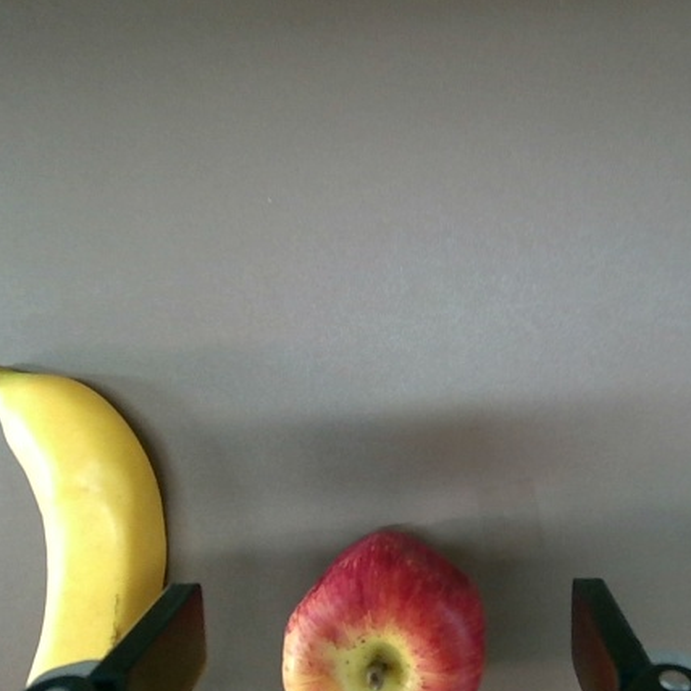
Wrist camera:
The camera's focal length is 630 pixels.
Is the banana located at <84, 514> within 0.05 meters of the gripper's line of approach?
no

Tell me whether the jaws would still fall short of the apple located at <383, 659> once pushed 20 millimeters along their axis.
yes

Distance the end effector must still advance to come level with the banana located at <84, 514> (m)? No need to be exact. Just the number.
0.06

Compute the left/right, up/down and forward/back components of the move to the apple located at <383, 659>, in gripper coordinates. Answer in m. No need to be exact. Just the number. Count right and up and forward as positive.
-0.01, -0.04, 0.03

